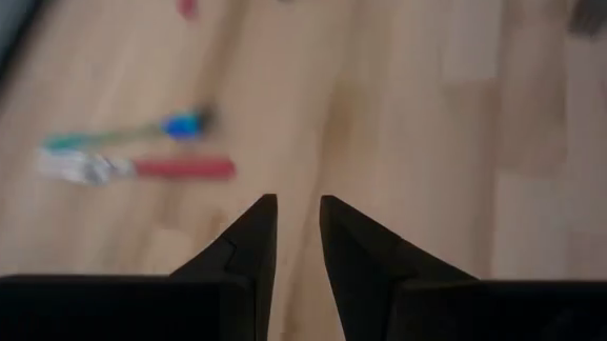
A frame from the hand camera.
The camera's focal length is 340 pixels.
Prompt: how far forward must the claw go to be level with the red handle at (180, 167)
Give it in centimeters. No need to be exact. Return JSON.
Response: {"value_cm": 19}

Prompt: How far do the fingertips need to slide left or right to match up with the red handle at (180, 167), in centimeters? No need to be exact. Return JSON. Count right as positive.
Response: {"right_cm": -10}

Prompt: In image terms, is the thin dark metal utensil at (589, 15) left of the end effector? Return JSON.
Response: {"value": false}

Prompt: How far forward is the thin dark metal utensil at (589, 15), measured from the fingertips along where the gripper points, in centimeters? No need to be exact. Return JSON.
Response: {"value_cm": 23}

